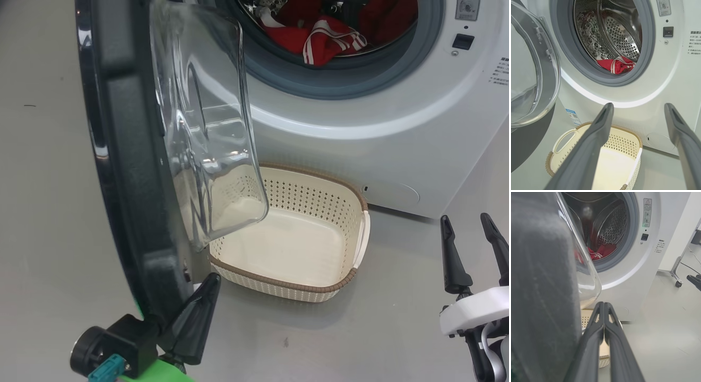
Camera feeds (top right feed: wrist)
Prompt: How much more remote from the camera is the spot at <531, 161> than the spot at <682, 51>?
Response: 371 mm

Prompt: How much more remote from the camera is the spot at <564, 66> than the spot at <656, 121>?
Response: 114 mm

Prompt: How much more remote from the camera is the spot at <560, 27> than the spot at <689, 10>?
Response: 224 mm

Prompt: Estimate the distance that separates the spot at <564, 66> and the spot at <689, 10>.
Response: 424 mm

